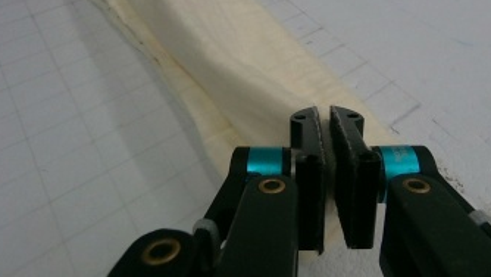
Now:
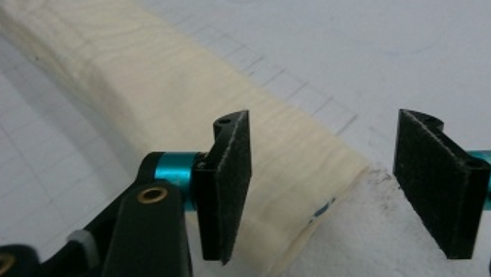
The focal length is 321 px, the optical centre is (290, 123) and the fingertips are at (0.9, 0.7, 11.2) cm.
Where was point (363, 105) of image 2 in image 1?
[428, 94]
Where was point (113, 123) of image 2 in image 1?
[163, 71]
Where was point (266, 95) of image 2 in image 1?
[322, 67]
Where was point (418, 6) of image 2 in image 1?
out of view
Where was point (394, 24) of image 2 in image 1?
[471, 12]
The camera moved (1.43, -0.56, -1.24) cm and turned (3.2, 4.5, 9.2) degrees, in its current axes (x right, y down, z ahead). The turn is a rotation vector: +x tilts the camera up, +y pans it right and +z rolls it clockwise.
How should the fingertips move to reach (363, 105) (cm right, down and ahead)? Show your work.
Match in image 1: (428, 94)
Lens distortion: small
Corrected for the turn = (428, 94) rotated by (-3.2, -4.5, -9.2) degrees = (394, 94)
Parallax in x = 394 - 363 = 31 px
Pixels from centre = 394 - 290 = 104 px
Depth = (focal length * move right - pixels from centre * move ahead) / parallax = (321 * 1.43 - 104 * (-1.24)) / 31 = (459.03 - (-128.96)) / 31 = 587.99 / 31 = 19.0 cm
Right of the camera = (x - centre x) * depth / focal length = (363 - 290) * 19.0 / 321 = 4.3 cm
Down from the camera = (y - centre y) * depth / focal length = (105 - 123) * 19.0 / 321 = -1.1 cm
Offset = (right, down, depth) - fingertips = (4.3, -1.1, 19.0) - (0.9, 0.7, 11.2) = (3.4, -1.8, 7.8) cm
Between the fingers? no
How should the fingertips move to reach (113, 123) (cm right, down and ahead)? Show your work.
Match in image 1: (163, 71)
Lens distortion: small
Corrected for the turn = (163, 71) rotated by (-3.2, -4.5, -9.2) degrees = (128, 111)
Parallax in x = 128 - 113 = 15 px
Pixels from centre = 128 - 290 = -162 px
Depth = (focal length * move right - pixels from centre * move ahead) / parallax = (321 * 1.43 - (-162) * (-1.24)) / 15 = (459.03 - 200.88) / 15 = 258.15 / 15 = 17.2 cm
Right of the camera = (x - centre x) * depth / focal length = (113 - 290) * 17.2 / 321 = -9.5 cm
Down from the camera = (y - centre y) * depth / focal length = (123 - 123) * 17.2 / 321 = 0.0 cm
Offset = (right, down, depth) - fingertips = (-9.5, 0.0, 17.2) - (0.9, 0.7, 11.2) = (-10.4, -0.7, 6.0) cm
Between the fingers? no
